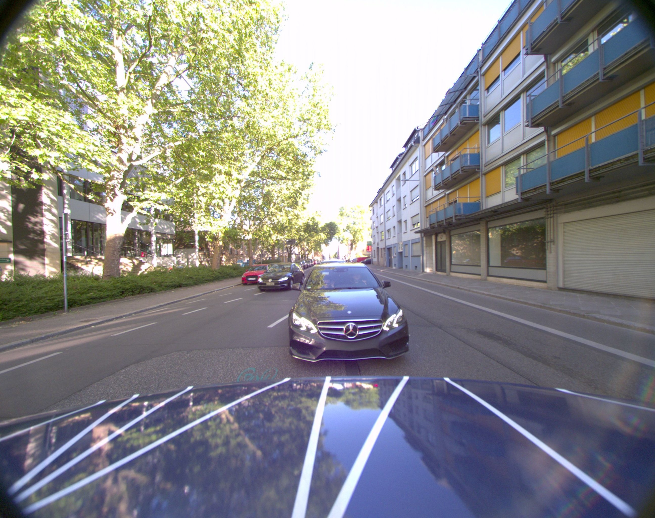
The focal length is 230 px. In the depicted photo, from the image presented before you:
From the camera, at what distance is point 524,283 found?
410 inches

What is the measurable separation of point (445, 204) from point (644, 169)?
12.5 meters

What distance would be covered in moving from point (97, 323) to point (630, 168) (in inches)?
586

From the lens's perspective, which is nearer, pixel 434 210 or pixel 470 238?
pixel 470 238

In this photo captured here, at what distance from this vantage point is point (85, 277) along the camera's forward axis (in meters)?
9.65

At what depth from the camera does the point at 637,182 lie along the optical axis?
645 cm

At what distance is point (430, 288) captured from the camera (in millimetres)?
12608

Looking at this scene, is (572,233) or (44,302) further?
(572,233)

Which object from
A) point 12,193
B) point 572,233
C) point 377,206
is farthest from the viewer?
point 377,206

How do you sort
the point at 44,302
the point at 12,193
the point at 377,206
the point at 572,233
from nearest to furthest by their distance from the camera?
the point at 44,302, the point at 572,233, the point at 12,193, the point at 377,206

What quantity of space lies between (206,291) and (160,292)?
2.23 meters

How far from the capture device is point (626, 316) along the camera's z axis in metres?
5.73

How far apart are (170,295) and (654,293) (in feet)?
58.6

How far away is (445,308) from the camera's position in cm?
771

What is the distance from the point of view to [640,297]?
6.53 metres

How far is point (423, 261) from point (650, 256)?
50.2 ft

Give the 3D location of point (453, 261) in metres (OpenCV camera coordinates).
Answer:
(9.12, -0.01, 16.80)

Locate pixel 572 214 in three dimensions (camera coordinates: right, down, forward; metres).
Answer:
(8.77, -1.68, 8.28)

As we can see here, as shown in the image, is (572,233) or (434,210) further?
(434,210)

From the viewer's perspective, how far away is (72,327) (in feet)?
21.4

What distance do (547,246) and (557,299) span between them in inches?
90.0

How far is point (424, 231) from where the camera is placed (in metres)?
19.0

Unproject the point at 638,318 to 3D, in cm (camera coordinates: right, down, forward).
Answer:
(742, 135, 550)
